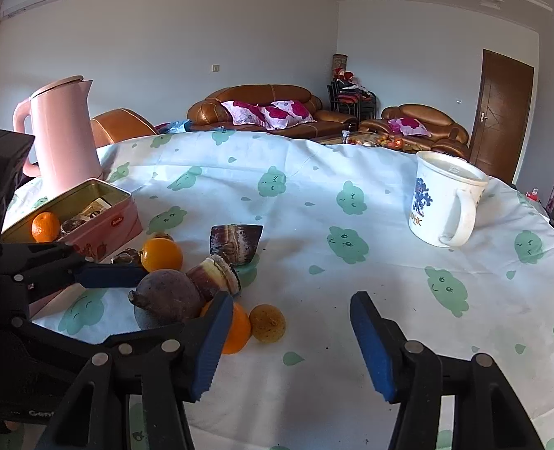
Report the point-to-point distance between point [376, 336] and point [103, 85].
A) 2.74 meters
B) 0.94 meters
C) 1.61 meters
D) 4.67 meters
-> A
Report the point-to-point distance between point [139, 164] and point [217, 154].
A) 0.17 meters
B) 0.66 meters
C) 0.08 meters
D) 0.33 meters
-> A
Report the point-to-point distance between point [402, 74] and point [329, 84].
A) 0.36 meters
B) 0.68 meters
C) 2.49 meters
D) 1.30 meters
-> D
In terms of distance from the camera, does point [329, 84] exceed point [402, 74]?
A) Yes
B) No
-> A
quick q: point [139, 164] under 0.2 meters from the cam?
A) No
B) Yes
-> A
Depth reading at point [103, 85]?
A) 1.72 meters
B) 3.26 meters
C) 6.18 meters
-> A
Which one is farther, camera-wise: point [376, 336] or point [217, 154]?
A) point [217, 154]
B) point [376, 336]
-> A
